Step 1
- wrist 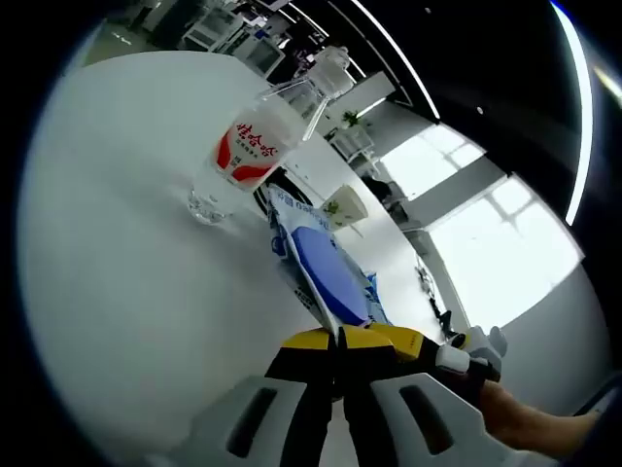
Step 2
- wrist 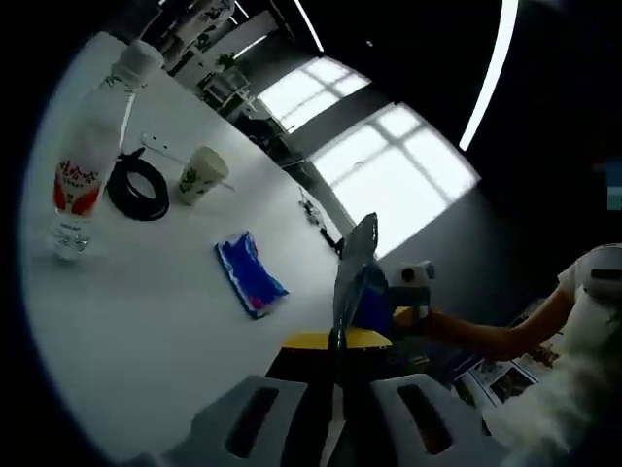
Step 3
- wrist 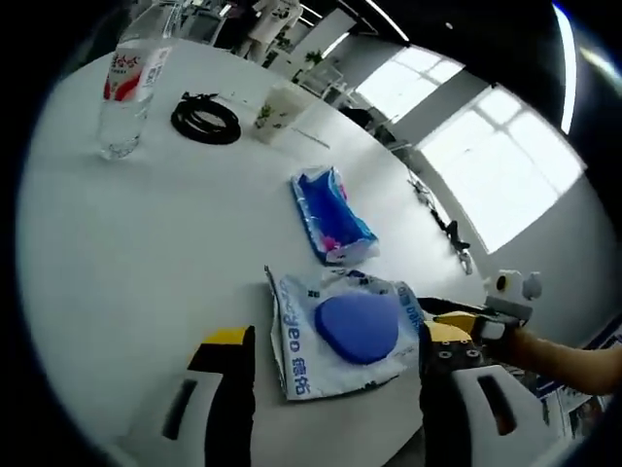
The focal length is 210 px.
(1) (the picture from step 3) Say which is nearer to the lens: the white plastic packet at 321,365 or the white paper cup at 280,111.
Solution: Closer: the white plastic packet
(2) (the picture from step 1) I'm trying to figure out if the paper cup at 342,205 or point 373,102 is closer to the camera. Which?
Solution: The paper cup at 342,205.
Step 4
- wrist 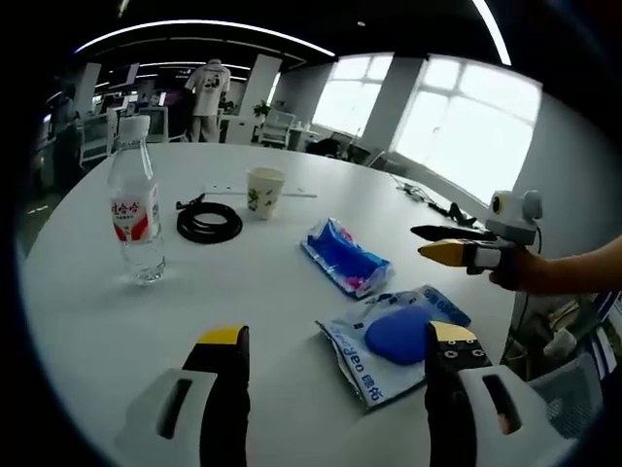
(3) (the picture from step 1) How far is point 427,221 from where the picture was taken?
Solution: Roughly 276.7 cm from the viewpoint.
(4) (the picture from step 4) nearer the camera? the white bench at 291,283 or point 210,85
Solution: Pretty sure it's the white bench at 291,283.
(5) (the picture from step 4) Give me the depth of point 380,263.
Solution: About 28.3 cm.
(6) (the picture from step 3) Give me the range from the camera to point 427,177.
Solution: The camera is 229.7 cm from point 427,177.
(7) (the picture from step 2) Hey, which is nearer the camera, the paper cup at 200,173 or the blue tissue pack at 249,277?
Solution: Should be the paper cup.
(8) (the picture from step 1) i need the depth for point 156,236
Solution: It's roughly 12.2 cm from the lens.
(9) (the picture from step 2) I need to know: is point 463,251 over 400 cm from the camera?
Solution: no
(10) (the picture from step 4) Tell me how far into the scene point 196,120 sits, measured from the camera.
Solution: I'd say 173.1 cm.
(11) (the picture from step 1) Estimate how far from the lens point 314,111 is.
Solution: Depth: 12.6 cm.
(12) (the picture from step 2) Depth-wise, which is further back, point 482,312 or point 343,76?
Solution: Point 343,76 is deeper.
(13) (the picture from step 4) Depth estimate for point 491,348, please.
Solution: It's about 24.0 cm away.
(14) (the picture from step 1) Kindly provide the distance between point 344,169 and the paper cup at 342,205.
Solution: The distance is about 60.7 cm.
